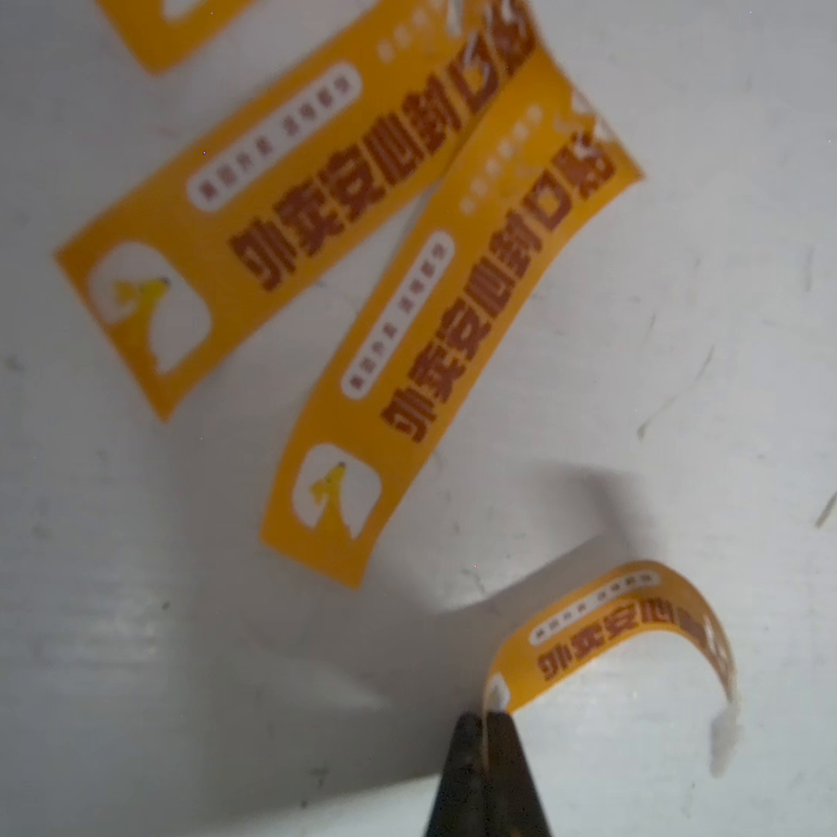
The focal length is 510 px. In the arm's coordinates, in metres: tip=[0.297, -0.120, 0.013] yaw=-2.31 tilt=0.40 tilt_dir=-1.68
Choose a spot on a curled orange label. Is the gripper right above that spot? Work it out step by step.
Curled orange label: at (623, 625)
Where the gripper would land: (479, 732)
Gap right in the picture ≈ 0.029 m
Gap up in the picture ≈ 0.017 m
Picture right, in the arm's axes = (cos(yaw), sin(yaw)) = (cos(-2.31), sin(-2.31)) = (-0.674, -0.739)
Picture up, in the arm's axes = (-sin(yaw), cos(yaw)) = (0.739, -0.674)
Move = gap right * picture right + gap up * picture up = 0.029 * (-0.674, -0.739) + 0.017 * (0.739, -0.674) = (-0.007, -0.033) m
Goal = tip + move = (0.297, -0.120) + (-0.007, -0.033) = (0.290, -0.153) m
Distance to move = sqrt((-0.007)^2 + (-0.033)^2) = 0.034 m
Lined up (within 0.02 m)? 0.034 >= 0.02, so no
